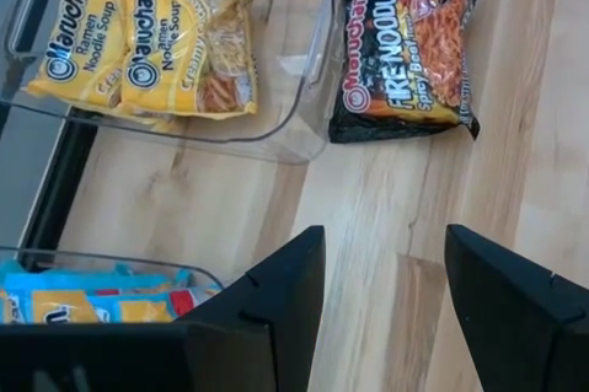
How should I move — left/right, up/down — so the gripper aims at the yellow packet located at (79, 76) (mm)? -> 234 mm to the left and 20 mm up
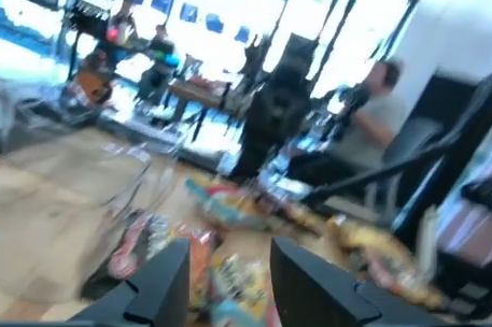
How should I move — left/right, up/down — so the gripper aims at the wrapper located at (244, 318) (mm)? -> 32 mm to the right and 157 mm down
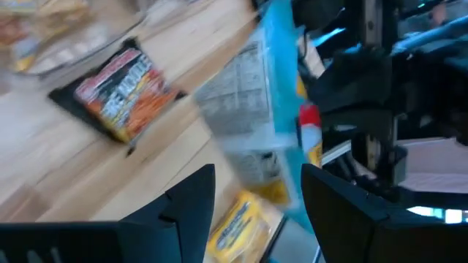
How should I move — left/right, up/down — so the gripper aims at the packet located at (122, 91) (mm)? -> 164 mm to the left and 1 mm up
